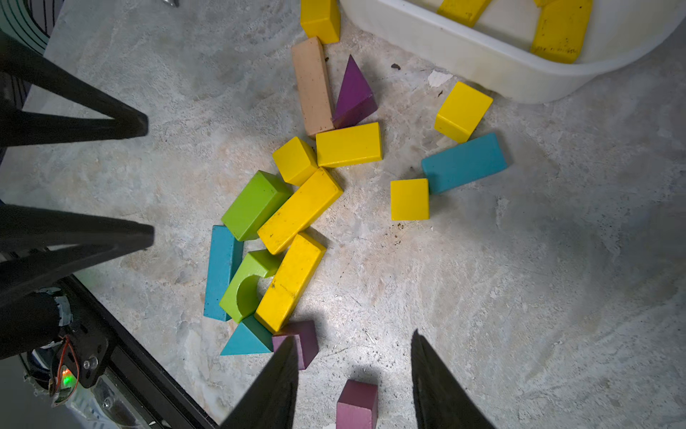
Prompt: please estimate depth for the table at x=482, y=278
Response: 20.6 cm.

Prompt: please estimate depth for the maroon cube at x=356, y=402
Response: 19.9 cm.

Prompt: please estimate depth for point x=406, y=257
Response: 22.1 cm.

